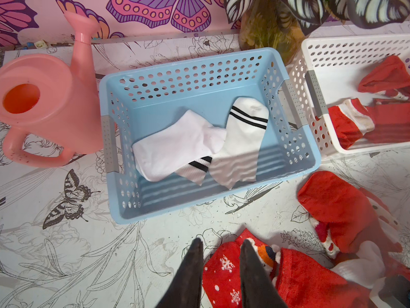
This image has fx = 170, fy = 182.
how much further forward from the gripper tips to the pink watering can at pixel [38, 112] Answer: Along the tool axis, the pink watering can at pixel [38, 112] sits beyond the tool tip by 139mm.
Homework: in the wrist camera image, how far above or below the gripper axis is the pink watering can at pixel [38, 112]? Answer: On the wrist cam picture, the pink watering can at pixel [38, 112] is away from where the fingers aim, vertically, by 34mm up.
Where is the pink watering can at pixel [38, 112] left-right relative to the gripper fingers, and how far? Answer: The TCP must translate sideways to align with the pink watering can at pixel [38, 112], by 217mm to the left.
